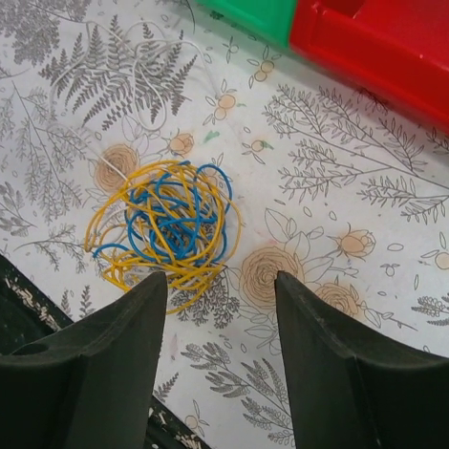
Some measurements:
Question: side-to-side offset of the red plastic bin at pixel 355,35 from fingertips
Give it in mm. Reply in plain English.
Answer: Taken left-right from the claw, the red plastic bin at pixel 355,35 is located 71 mm to the right.

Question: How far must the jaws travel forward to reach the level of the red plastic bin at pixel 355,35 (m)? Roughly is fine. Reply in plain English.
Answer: Moving straight along its axis, the tool tip reaches the level of the red plastic bin at pixel 355,35 after 0.13 m.

